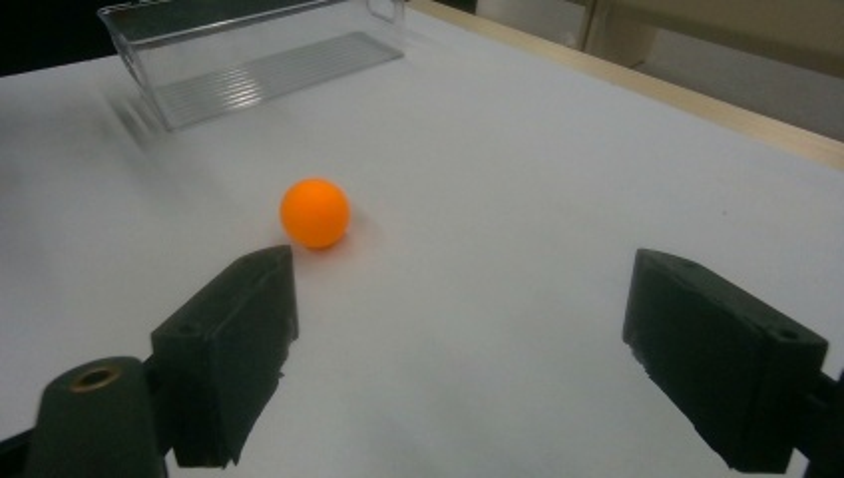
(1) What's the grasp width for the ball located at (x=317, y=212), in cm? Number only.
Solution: 3.9
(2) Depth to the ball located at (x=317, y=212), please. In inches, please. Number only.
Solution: 9.5
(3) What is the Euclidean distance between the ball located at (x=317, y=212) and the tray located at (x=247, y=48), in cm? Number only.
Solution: 21.0
